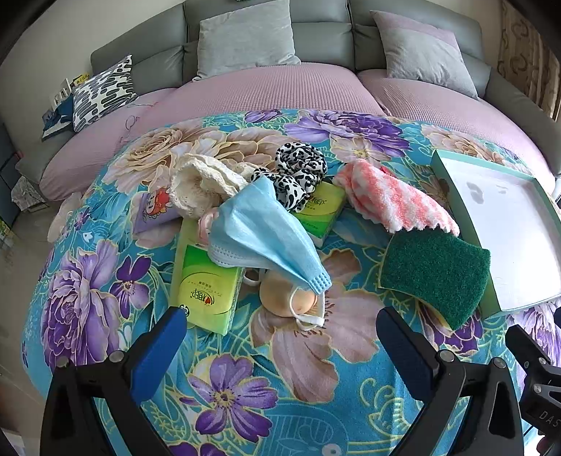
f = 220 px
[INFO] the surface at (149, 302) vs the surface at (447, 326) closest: surface at (447, 326)
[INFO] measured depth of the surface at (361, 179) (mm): 175
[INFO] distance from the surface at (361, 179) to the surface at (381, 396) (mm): 177
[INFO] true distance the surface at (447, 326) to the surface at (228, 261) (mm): 201
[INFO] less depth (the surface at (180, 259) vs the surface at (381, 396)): surface at (381, 396)
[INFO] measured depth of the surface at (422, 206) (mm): 145
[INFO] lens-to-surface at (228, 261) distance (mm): 148
